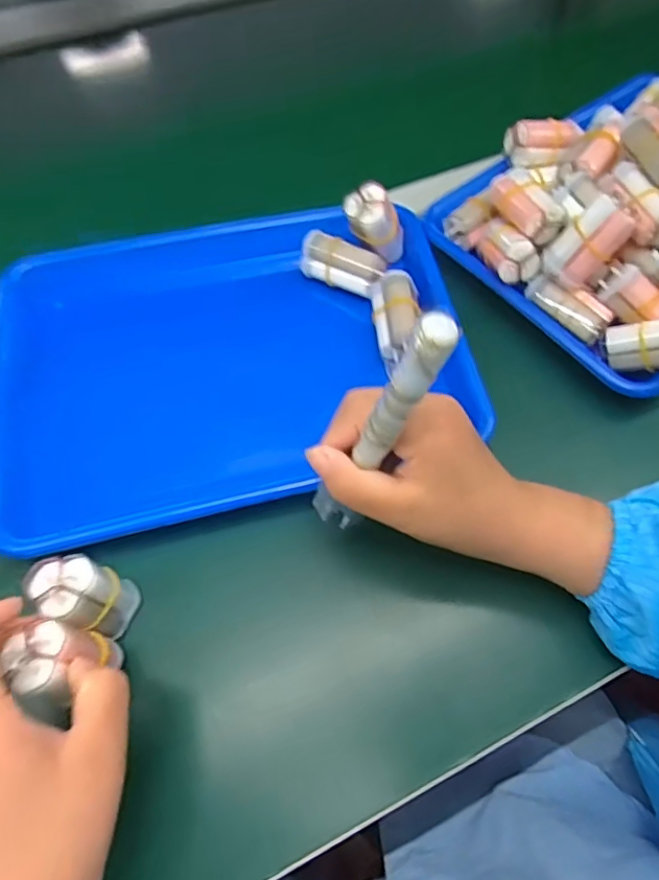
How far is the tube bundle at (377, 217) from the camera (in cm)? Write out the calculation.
Opposite edges: (358, 187), (395, 262)
Physical size ~ 6.8 cm
Size in pixels = sqrt((395 - 358)**2 + (262 - 187)**2) = 84 px
Focal length ~ 590 px
Depth = focal length * physical size / size in pixels = 590 * 6.8 / 84 = 47.8 cm
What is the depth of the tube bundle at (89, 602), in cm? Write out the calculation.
Opposite edges: (25, 574), (139, 610)
Physical size ~ 6.8 cm
Size in pixels = sqrt((139 - 25)**2 + (610 - 574)**2) = 120 px
Depth = focal length * physical size / size in pixels = 590 * 6.8 / 120 = 33.4 cm
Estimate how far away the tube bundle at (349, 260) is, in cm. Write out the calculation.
Opposite edges: (302, 242), (383, 274)
Physical size ~ 7.1 cm
Size in pixels = sqrt((383 - 302)**2 + (274 - 242)**2) = 87 px
Depth = focal length * physical size / size in pixels = 590 * 7.1 / 87 = 48.1 cm
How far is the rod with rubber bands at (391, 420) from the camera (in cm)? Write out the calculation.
Opposite edges: (448, 314), (326, 521)
Physical size ~ 11.8 cm
Size in pixels = sqrt((448 - 326)**2 + (521 - 314)**2) = 240 px
Depth = focal length * physical size / size in pixels = 590 * 11.8 / 240 = 29.0 cm
